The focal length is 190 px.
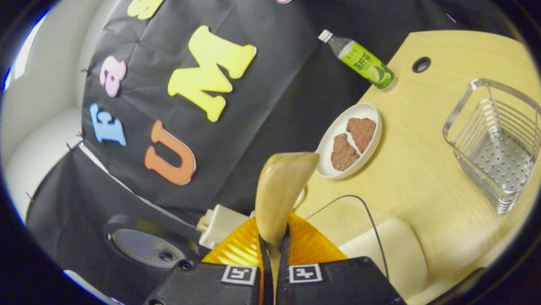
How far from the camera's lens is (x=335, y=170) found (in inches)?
15.30

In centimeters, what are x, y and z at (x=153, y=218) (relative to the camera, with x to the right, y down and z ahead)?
(-68.8, 46.0, 85.8)

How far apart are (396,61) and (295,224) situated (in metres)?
0.532

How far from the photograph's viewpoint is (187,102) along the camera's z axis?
2.256ft

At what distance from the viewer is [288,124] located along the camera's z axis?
66.4 cm

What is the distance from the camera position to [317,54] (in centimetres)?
52.5

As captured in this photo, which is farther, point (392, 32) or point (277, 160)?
point (392, 32)

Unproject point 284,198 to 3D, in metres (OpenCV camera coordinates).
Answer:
(0.007, 0.027, 0.091)

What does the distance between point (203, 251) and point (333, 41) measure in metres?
1.206

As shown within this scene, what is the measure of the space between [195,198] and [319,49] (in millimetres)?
936

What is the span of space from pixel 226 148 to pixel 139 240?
53.5cm

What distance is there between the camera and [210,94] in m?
0.658

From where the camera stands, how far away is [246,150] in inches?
28.86

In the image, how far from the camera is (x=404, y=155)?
0.793 feet

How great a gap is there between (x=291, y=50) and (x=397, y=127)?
0.449 meters

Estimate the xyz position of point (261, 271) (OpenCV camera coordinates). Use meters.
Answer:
(-0.004, 0.061, 0.066)

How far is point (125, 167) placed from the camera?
0.850 m

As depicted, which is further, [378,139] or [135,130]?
[135,130]

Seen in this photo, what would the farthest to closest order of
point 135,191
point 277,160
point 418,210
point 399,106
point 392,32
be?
point 135,191
point 392,32
point 399,106
point 418,210
point 277,160

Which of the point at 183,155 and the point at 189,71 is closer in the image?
the point at 189,71

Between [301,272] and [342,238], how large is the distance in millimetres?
253

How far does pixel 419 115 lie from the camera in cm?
23.7

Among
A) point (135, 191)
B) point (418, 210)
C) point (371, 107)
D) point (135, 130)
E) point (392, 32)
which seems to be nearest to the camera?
point (418, 210)
